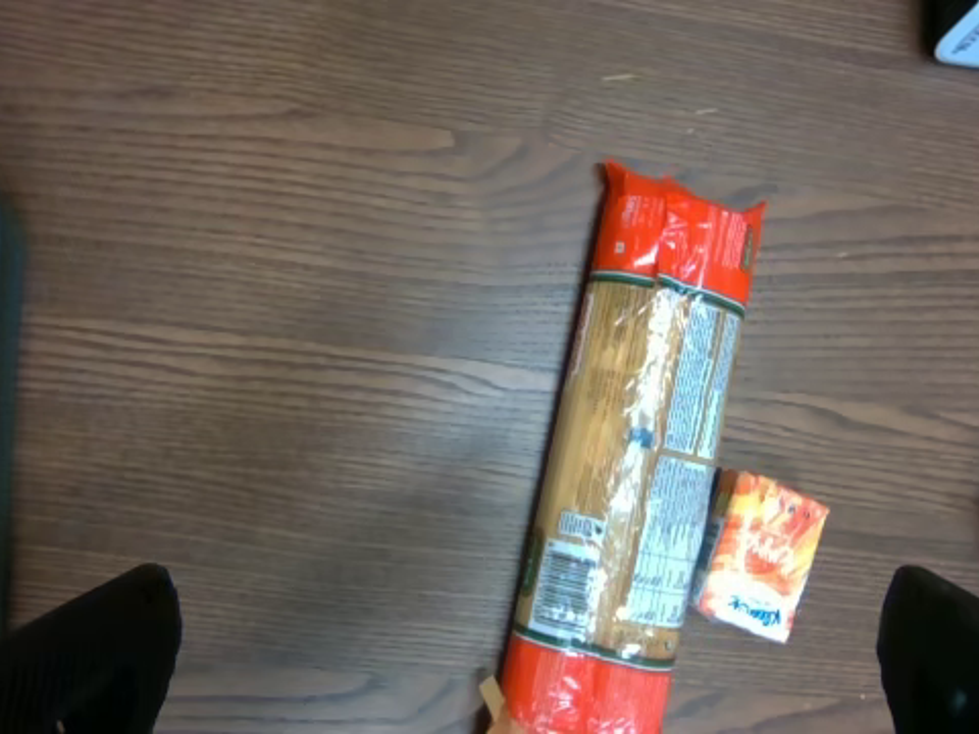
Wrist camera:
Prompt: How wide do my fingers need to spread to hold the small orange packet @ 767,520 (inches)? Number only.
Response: 2.2

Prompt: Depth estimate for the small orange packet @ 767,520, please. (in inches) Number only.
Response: 13.1

